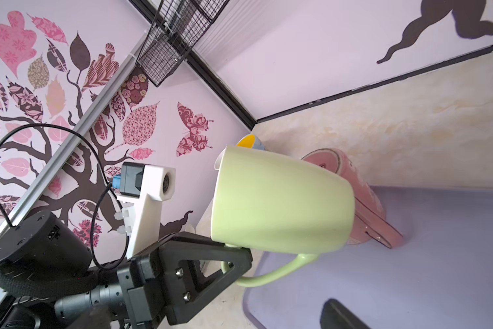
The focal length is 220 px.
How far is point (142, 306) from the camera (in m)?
0.18
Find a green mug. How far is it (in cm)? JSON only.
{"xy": [283, 205], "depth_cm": 16.3}
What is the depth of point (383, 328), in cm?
25.5
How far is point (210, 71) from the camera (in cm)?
81.6
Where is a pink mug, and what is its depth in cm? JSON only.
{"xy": [370, 227], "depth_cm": 27.0}
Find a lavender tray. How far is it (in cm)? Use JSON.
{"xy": [445, 294], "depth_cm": 23.3}
